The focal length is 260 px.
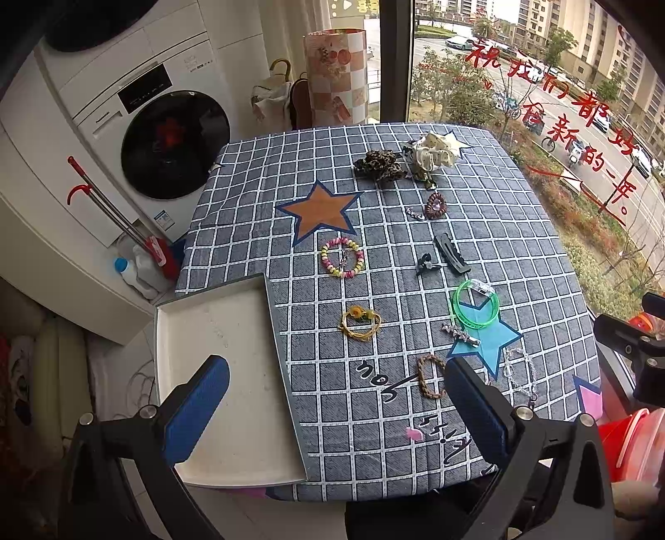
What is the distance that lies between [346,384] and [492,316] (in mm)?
240

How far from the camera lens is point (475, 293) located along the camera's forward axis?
0.359 metres

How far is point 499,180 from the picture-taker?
1.528ft

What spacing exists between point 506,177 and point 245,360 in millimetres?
655

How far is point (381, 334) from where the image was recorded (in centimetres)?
34.6

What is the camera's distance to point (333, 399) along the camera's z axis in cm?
31.3

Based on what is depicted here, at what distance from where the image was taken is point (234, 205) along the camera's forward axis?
473mm

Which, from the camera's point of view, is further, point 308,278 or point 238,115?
point 238,115

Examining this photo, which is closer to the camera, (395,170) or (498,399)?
(498,399)

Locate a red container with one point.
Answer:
[631,444]

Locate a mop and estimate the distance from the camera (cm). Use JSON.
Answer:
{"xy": [120, 216], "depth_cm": 70.0}

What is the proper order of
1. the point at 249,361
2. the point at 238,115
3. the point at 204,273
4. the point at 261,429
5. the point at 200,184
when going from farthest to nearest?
1. the point at 200,184
2. the point at 238,115
3. the point at 204,273
4. the point at 249,361
5. the point at 261,429

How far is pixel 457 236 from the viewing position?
1.329 ft

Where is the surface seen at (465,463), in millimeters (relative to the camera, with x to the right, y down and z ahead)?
(176, 244, 251)

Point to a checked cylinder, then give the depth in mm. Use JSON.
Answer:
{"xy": [335, 75], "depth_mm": 566}

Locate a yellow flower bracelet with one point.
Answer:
(360, 322)

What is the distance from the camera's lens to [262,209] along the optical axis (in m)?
0.465

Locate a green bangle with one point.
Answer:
[475, 306]

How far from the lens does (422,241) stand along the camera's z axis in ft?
1.332

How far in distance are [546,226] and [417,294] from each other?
359mm

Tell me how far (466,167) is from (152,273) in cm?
123.8

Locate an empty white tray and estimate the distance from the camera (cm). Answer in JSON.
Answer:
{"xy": [247, 392], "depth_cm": 32.0}

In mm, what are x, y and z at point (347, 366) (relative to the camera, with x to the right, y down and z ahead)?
(17, 111, 331)
